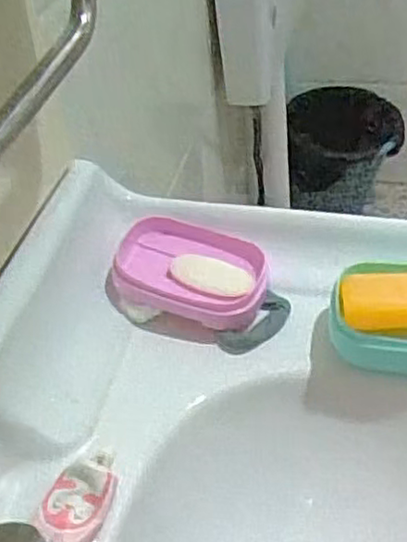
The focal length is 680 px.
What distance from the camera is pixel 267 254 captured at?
21.85 inches

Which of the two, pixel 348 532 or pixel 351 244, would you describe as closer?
pixel 348 532

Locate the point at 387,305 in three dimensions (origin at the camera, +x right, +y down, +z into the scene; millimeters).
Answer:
(127, 24, 472)

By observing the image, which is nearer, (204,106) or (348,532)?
(348,532)

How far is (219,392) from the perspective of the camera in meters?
0.501

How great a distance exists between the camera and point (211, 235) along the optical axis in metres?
0.564

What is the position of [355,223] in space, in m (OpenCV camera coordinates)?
(0.123, -0.038, 0.556)

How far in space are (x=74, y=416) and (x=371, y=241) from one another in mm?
272

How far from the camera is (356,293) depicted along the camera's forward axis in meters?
0.487

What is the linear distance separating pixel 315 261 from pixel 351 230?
0.123ft

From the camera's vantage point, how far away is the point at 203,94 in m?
1.088

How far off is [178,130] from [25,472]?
79.7 cm

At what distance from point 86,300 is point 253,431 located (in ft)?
0.540

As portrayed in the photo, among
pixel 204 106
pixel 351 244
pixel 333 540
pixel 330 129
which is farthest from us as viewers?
pixel 330 129

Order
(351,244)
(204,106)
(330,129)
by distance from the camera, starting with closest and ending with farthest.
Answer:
(351,244)
(204,106)
(330,129)

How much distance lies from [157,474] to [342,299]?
186 millimetres

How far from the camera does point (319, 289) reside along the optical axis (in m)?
0.550

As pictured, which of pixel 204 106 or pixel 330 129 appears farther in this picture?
pixel 330 129

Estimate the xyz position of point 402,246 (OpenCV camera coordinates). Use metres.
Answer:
(0.161, -0.019, 0.552)

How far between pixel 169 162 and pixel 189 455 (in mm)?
783

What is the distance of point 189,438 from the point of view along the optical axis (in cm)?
49.5

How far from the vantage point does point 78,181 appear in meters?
0.565

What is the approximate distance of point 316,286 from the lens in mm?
551
